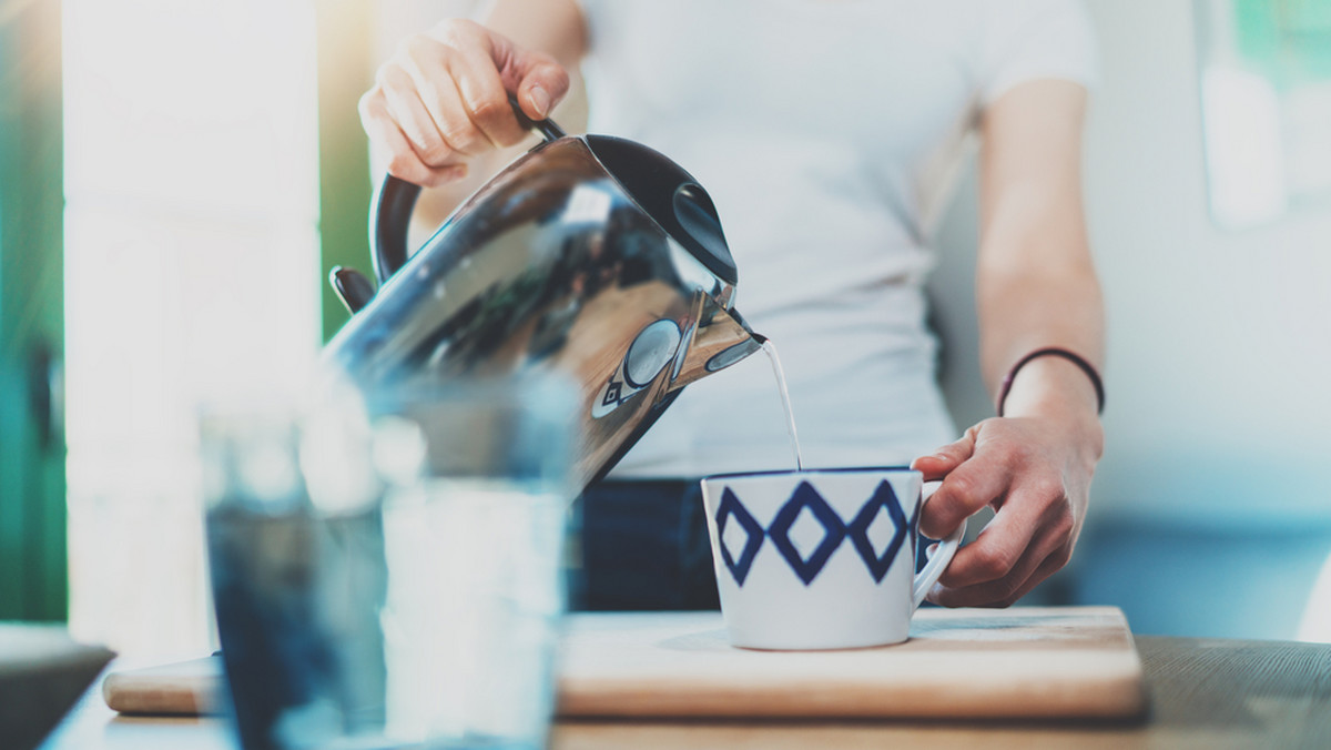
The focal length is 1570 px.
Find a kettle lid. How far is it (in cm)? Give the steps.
Pixel: (668, 200)
Endpoints: (593, 134), (738, 277)
Apparent size = sqrt((738 - 593)^2 + (277 - 134)^2) = 204 px
Real size: about 8.7 cm
Depth = focal length * real size / apparent size = 1570 * 8.7 / 204 = 67.0 cm
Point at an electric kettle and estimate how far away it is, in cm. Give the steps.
Pixel: (555, 285)
Endpoints: (339, 293), (734, 281)
Apparent size = sqrt((734 - 339)^2 + (293 - 281)^2) = 395 px
Real size: about 16.2 cm
Depth = focal length * real size / apparent size = 1570 * 16.2 / 395 = 64.4 cm
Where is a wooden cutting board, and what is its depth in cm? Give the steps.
Pixel: (799, 679)
Endpoints: (104, 688), (1134, 664)
Apparent size = sqrt((1134 - 104)^2 + (688 - 664)^2) = 1030 px
Real size: about 39.5 cm
Depth = focal length * real size / apparent size = 1570 * 39.5 / 1030 = 60.2 cm
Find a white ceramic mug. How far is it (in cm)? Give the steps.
Pixel: (820, 556)
Endpoints: (713, 553), (951, 558)
Apparent size = sqrt((951 - 713)^2 + (558 - 553)^2) = 238 px
Real size: about 10.1 cm
Depth = focal length * real size / apparent size = 1570 * 10.1 / 238 = 66.6 cm
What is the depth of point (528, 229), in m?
0.629
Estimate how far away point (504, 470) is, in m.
0.455
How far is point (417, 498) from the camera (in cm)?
45.6
